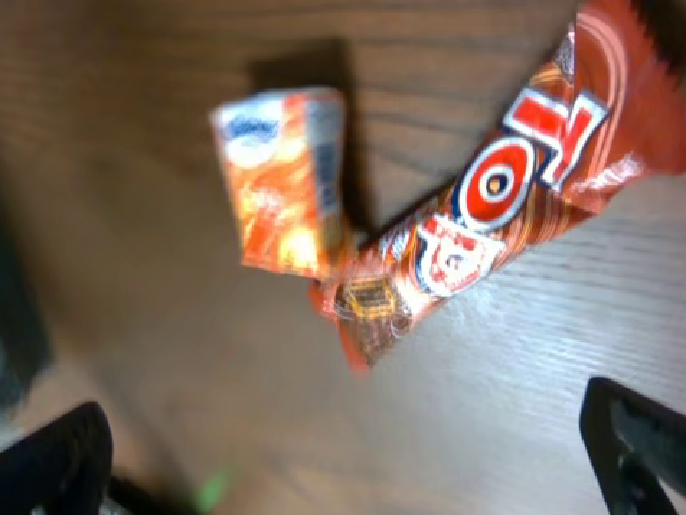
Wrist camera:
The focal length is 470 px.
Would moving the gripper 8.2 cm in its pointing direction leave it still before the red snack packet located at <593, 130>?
No.
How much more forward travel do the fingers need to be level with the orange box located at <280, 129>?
11.2 cm.
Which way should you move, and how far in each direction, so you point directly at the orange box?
2.0 cm to the left, 4.1 cm up.
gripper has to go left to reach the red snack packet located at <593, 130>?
No.
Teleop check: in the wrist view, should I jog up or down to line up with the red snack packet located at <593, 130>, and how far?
4.9 cm up.
